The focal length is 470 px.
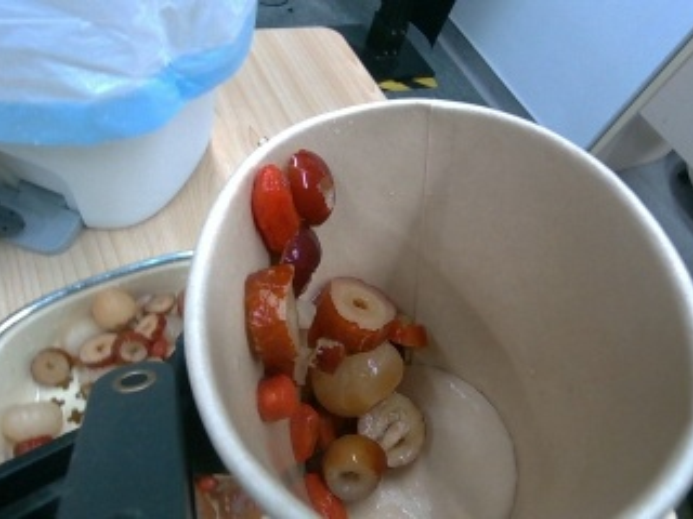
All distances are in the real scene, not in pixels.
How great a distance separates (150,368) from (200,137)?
1.241 ft

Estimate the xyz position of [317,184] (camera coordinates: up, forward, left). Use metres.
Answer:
(0.014, 0.091, 0.005)

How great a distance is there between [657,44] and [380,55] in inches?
33.41

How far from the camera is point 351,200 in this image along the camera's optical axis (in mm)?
112

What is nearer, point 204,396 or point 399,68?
point 204,396

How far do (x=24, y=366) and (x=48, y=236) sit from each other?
0.177m

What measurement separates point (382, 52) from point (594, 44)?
26.80 inches

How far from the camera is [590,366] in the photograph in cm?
8.8

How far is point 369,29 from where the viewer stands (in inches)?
67.12

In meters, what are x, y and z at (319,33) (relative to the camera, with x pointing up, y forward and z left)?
(0.295, 0.614, 0.034)

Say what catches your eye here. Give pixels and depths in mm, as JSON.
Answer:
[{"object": "cup", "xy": [566, 269], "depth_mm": 93}, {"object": "bin", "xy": [118, 163], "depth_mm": 327}]

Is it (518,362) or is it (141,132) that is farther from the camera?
(141,132)

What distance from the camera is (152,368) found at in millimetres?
72

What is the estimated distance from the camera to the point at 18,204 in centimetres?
37.4

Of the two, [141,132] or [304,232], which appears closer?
[304,232]

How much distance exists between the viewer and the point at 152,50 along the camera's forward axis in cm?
26.0

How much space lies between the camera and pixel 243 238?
0.084m

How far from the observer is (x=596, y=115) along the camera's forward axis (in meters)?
1.370
